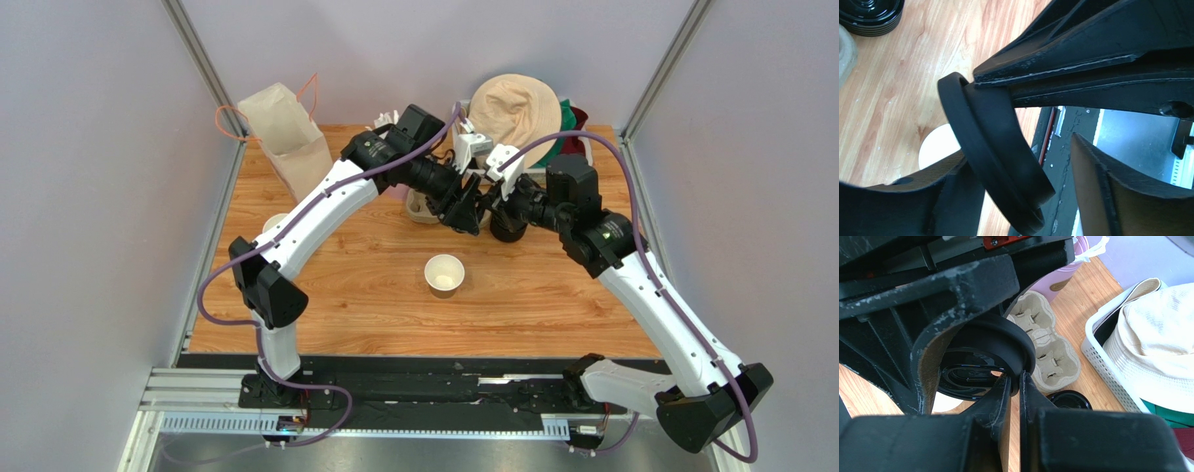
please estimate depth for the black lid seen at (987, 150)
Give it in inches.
3in or so.
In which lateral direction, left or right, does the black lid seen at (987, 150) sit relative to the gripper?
The answer is left.
